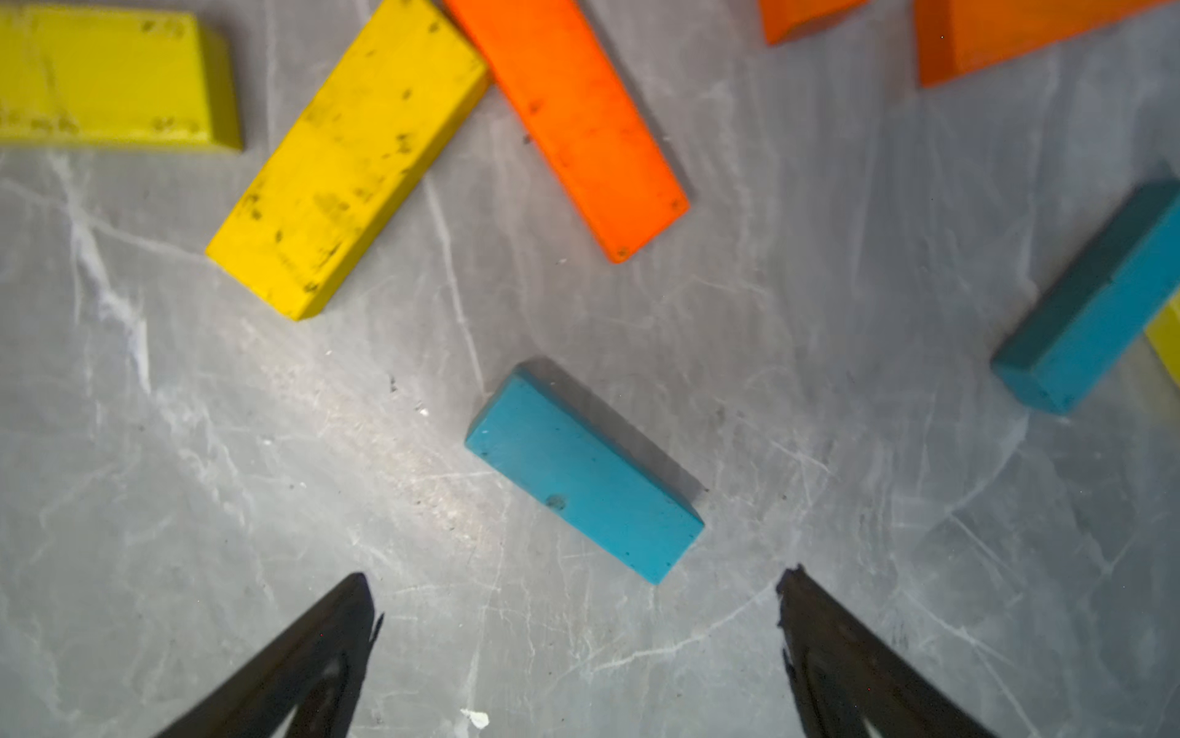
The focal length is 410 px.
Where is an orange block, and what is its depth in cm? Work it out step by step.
Location: (563, 88)
Endpoints: (530, 134), (618, 77)
Size in the image = sqrt((618 - 530)^2 + (134 - 77)^2) = 105 px
Actual size: about 3.0 cm
Depth = focal length * actual size / size in the image = 410 * 3.0 / 105 = 11.7 cm
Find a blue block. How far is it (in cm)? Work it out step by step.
Location: (530, 436)
Endpoints: (489, 402), (684, 551)
Size in the image = sqrt((684 - 489)^2 + (551 - 402)^2) = 245 px
Actual size: about 9.0 cm
Depth = focal length * actual size / size in the image = 410 * 9.0 / 245 = 15.1 cm
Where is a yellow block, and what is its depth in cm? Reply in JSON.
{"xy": [108, 75], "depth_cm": 10.6}
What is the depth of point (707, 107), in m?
0.141
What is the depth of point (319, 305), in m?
0.131
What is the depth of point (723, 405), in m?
0.163
